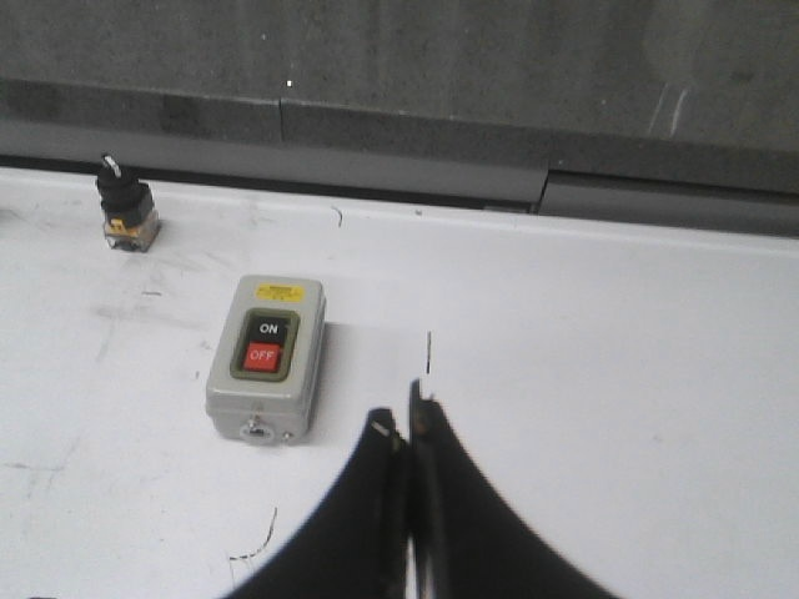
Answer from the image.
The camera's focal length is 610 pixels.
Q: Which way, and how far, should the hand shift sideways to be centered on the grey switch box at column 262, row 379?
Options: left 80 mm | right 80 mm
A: left 80 mm
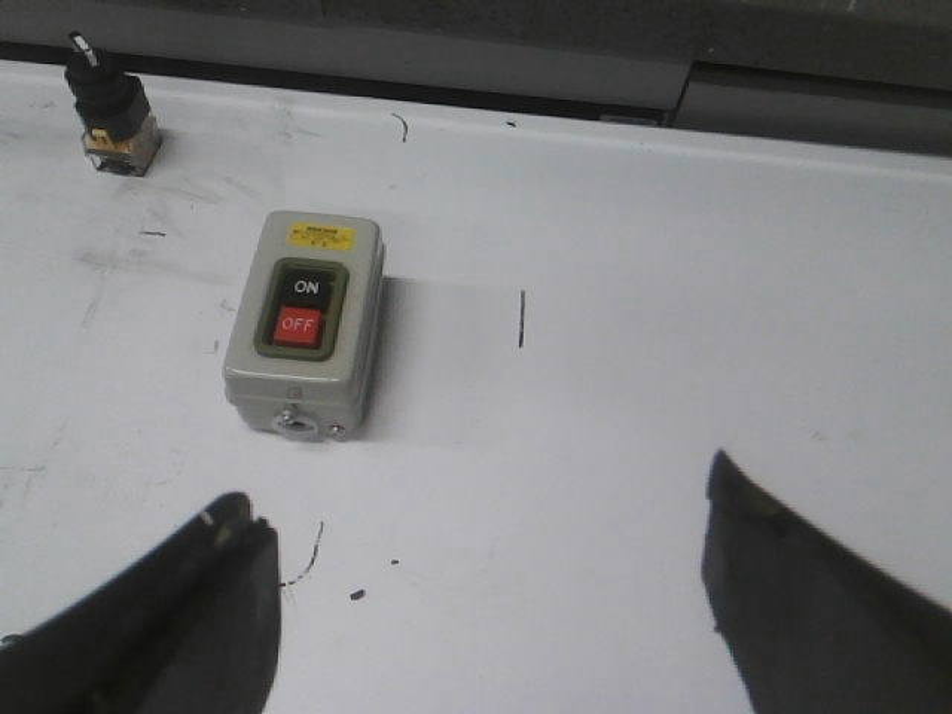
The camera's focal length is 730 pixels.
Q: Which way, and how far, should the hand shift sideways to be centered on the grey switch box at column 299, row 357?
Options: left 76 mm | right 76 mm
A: left 76 mm
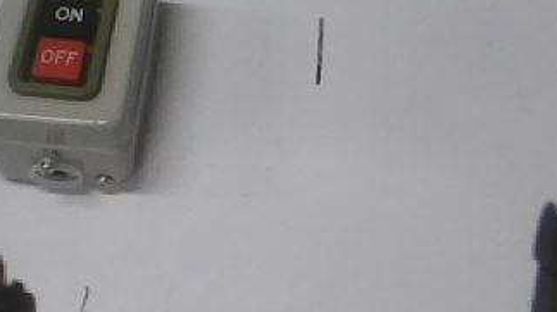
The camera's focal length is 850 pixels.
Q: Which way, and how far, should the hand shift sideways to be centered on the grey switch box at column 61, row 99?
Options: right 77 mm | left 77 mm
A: left 77 mm
